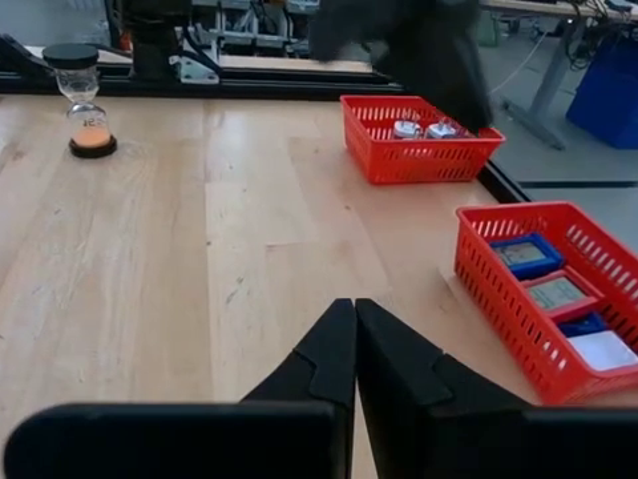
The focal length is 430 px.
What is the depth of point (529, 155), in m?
2.438
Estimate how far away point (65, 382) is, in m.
0.250
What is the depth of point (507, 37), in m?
3.746
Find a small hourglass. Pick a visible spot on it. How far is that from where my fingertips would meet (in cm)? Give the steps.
Where the fingertips would meet: at (353, 314), depth ≈ 10.9 cm
Small hourglass: at (71, 57), depth ≈ 38.5 cm
Ahead = object depth - fingertip depth = 38.5 - 10.9 = 27.6 cm
Right of the fingertips ≈ -22.7 cm
Down from the fingertips ≈ -18.3 cm
Total distance = √(ahead² + right² + down²) = √(27.6² + (-22.7)² + (-18.3)²) = 40.1 cm
